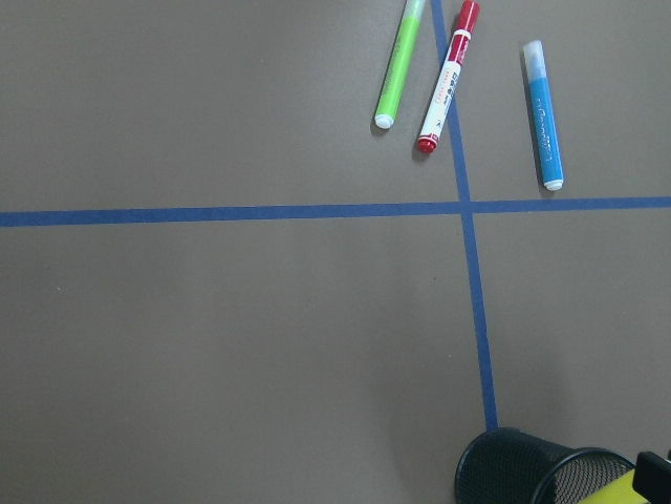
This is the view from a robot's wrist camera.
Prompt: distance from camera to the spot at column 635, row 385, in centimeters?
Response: ~40.1 centimeters

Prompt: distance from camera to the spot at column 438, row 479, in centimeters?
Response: ~35.5 centimeters

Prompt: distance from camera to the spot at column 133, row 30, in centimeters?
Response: ~36.6 centimeters

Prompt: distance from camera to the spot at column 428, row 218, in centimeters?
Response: ~38.9 centimeters

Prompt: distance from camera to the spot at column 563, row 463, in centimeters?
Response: ~29.0 centimeters

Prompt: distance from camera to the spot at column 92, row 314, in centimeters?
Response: ~32.7 centimeters

